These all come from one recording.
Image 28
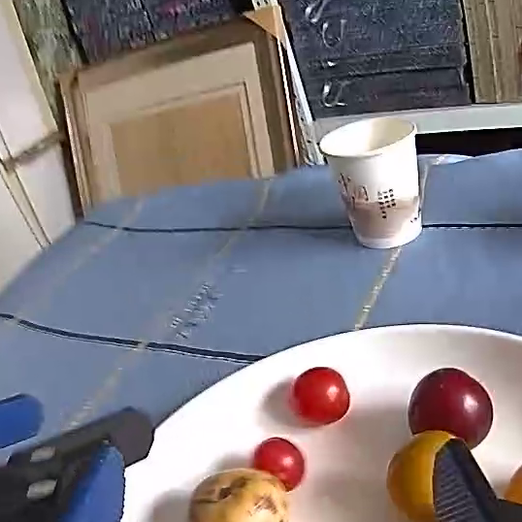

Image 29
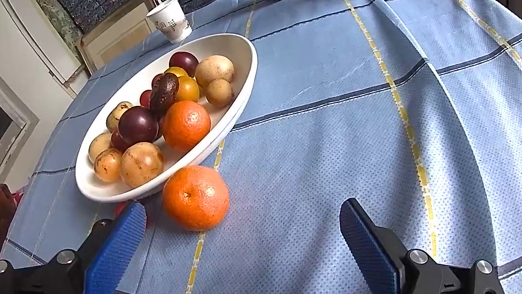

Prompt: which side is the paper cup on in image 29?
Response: left

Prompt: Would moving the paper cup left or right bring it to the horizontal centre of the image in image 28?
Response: left

